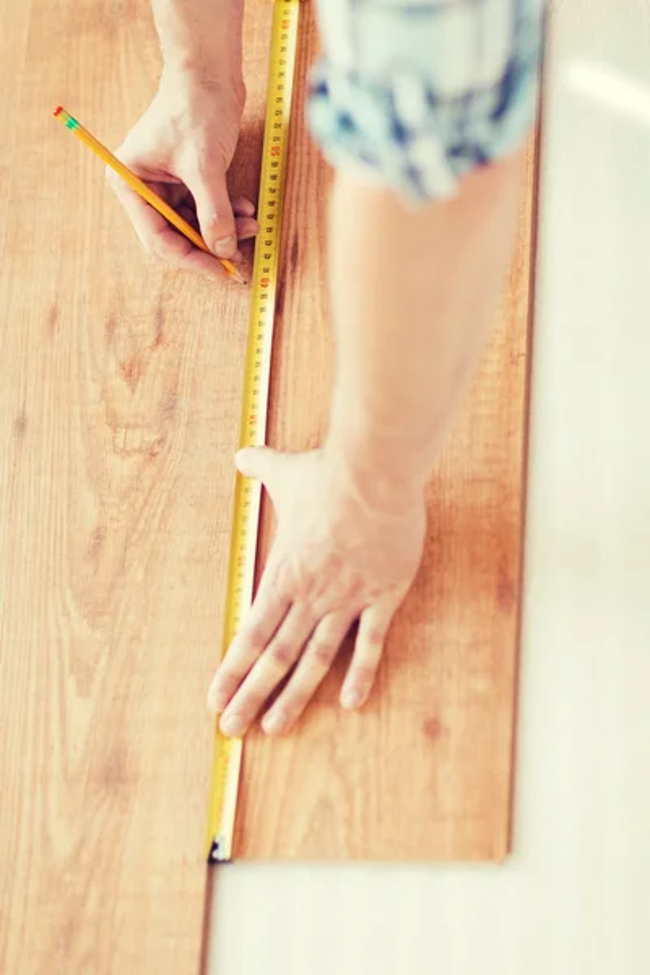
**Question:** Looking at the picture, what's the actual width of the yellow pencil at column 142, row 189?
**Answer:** 8 millimeters

